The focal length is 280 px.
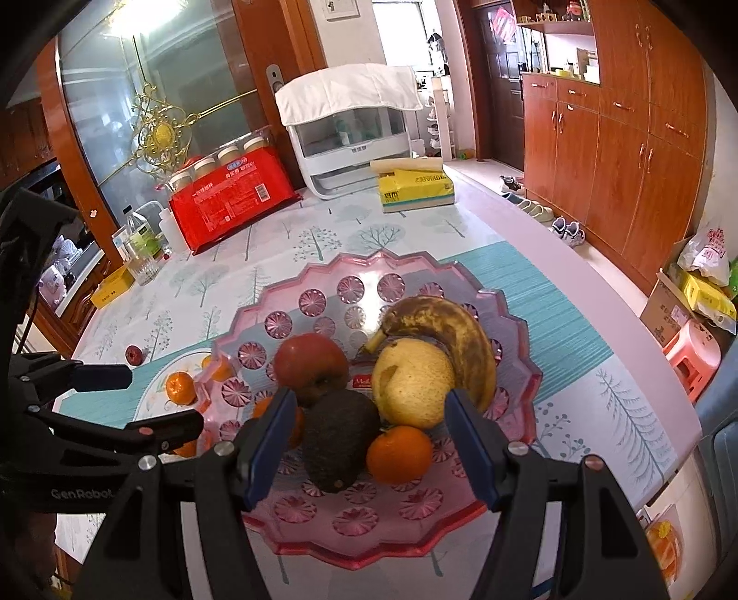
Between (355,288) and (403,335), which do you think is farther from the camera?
(355,288)

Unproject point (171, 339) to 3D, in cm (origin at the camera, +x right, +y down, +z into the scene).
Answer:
(-32.0, 3.6, 37.3)

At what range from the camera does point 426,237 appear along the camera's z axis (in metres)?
0.409

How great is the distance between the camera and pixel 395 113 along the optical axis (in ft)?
1.575

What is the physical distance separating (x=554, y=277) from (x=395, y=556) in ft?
1.135

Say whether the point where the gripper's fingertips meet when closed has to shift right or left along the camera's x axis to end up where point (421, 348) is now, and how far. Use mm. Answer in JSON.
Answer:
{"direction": "right", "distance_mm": 36}

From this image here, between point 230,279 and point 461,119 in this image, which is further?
point 461,119

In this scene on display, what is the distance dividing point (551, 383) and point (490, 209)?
0.337 metres

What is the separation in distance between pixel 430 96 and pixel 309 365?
11.085 feet

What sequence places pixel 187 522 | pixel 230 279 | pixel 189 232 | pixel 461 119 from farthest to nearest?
pixel 461 119 → pixel 189 232 → pixel 230 279 → pixel 187 522

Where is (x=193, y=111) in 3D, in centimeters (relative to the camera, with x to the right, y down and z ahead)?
(-47.9, -56.0, 49.3)

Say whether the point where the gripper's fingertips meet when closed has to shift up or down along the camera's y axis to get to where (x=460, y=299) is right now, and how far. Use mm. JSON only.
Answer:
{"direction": "up", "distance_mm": 53}

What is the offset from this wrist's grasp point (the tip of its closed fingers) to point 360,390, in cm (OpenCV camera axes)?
(-1.0, 3.0, 12.3)

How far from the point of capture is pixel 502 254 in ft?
1.152

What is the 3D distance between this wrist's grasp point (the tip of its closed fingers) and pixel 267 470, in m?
0.063

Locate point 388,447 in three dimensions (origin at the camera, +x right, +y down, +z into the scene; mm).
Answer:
(11, 81, 162)

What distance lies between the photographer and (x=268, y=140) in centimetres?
56.4

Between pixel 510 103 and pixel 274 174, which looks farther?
pixel 510 103

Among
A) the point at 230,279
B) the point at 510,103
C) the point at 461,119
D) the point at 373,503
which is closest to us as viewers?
the point at 373,503

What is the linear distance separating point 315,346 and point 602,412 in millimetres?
267

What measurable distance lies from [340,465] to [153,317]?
0.497 m

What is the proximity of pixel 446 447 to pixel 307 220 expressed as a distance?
0.494 metres

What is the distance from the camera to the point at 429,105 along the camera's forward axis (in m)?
2.468

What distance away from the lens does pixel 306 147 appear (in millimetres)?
491

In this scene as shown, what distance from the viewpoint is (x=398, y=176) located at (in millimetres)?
456

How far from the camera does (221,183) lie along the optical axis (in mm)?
522

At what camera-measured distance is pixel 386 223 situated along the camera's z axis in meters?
0.461
